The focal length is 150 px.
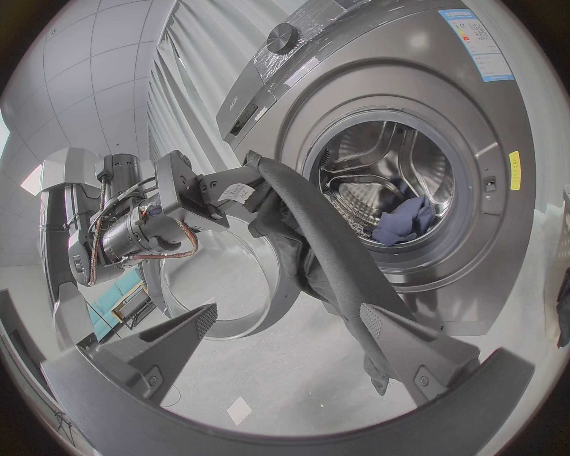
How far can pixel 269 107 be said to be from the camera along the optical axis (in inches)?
9.99

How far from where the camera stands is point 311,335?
0.55 m

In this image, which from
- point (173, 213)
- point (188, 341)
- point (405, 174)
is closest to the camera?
point (188, 341)

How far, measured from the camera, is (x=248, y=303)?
0.39m

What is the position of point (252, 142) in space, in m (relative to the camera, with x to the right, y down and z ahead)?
(-0.077, -0.201, 0.337)

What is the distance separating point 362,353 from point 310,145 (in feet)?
2.04

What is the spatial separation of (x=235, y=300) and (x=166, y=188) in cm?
36.4

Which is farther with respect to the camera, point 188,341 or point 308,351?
point 308,351

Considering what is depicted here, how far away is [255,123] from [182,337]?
0.37 m

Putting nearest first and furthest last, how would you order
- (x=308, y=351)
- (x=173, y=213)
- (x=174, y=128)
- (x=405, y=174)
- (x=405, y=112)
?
1. (x=173, y=213)
2. (x=405, y=112)
3. (x=405, y=174)
4. (x=308, y=351)
5. (x=174, y=128)

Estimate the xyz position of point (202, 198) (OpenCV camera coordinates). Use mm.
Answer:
(-79, -28, 136)

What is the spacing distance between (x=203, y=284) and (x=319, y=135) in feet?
1.36

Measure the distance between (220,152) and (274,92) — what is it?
1.20 meters

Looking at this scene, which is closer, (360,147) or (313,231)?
(313,231)

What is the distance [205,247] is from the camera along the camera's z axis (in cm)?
32.3

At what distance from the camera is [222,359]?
603mm

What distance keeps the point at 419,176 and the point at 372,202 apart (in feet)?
0.70

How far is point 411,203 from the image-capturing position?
37.4 cm

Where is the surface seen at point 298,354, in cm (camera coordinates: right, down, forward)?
(5.4, 49.9, 50.1)

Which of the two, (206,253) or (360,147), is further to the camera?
(360,147)

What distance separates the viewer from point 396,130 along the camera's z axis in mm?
345

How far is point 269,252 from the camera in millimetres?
367

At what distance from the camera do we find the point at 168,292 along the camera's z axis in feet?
1.03
